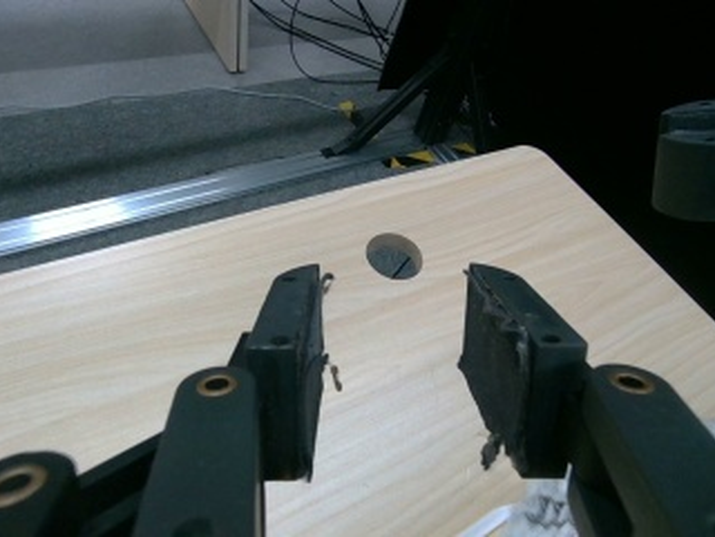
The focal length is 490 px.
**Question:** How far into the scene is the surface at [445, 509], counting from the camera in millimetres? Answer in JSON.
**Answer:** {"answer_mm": 298}

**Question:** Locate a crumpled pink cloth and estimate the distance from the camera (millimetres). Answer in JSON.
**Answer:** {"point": null, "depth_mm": null}

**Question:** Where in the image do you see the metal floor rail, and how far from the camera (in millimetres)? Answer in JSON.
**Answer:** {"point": [108, 220], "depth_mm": 1142}

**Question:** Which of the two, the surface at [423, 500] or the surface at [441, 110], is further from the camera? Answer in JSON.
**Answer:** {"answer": "surface at [441, 110]"}

